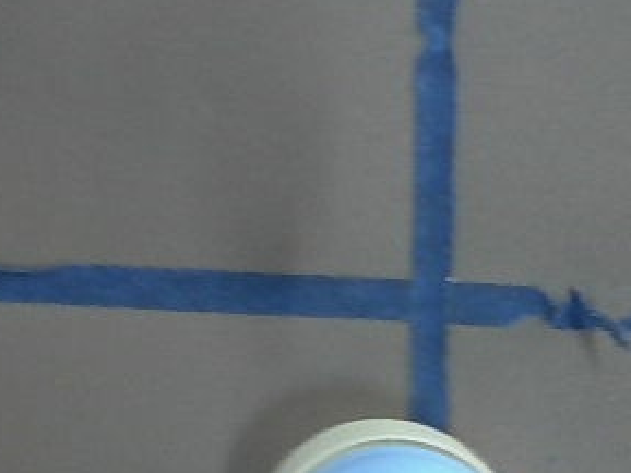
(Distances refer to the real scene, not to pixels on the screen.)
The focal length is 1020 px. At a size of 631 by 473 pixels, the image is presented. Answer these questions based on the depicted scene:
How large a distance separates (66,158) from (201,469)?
79 mm

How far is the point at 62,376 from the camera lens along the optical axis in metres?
0.23

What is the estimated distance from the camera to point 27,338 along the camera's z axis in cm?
23.1

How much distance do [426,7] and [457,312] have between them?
0.07 metres

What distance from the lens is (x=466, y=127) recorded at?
0.781 ft

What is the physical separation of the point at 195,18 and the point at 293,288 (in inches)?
2.61

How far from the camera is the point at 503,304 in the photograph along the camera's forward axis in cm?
24.1

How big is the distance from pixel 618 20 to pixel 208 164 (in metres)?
0.10

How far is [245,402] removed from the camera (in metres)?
0.24

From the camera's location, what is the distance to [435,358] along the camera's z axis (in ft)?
0.79

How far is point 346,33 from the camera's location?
0.23 m

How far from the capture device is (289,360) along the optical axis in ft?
0.78

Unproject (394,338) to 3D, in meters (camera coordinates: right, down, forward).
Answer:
(0.018, 0.024, 0.240)

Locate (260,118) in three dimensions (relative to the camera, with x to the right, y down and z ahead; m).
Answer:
(-0.013, -0.027, 0.233)

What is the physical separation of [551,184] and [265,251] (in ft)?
0.22

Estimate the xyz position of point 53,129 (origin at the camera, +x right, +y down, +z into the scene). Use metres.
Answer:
(-0.060, -0.025, 0.228)

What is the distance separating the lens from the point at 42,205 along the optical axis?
22.9 cm
